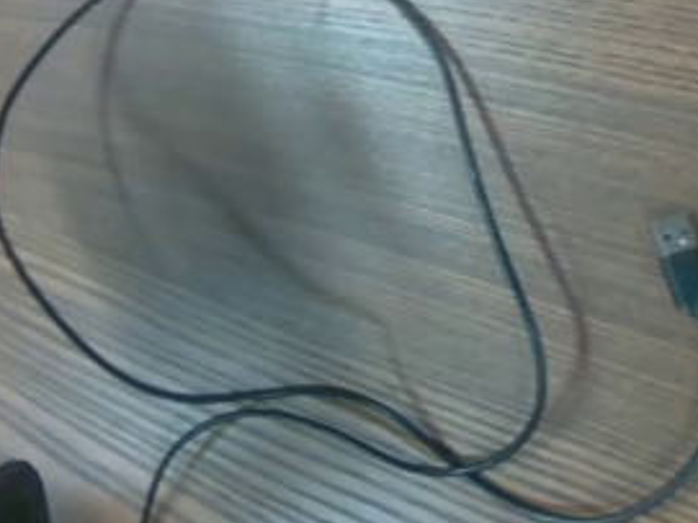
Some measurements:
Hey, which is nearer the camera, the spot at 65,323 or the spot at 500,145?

spot at 500,145

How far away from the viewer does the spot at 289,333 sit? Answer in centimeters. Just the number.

36

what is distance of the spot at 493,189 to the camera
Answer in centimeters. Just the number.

30

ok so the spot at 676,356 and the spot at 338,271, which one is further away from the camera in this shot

spot at 338,271

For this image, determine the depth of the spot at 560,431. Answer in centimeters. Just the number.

30

